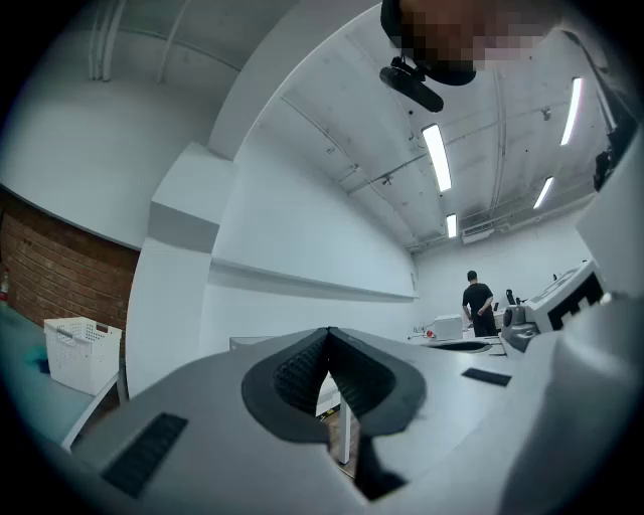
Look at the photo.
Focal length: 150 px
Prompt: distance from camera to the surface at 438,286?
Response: 3881 mm

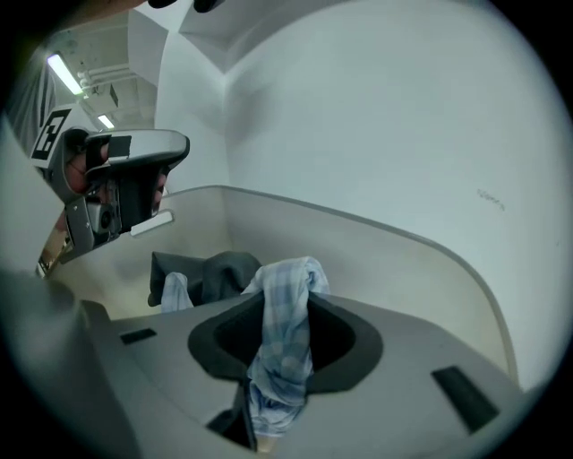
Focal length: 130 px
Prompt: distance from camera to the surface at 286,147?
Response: 232 mm

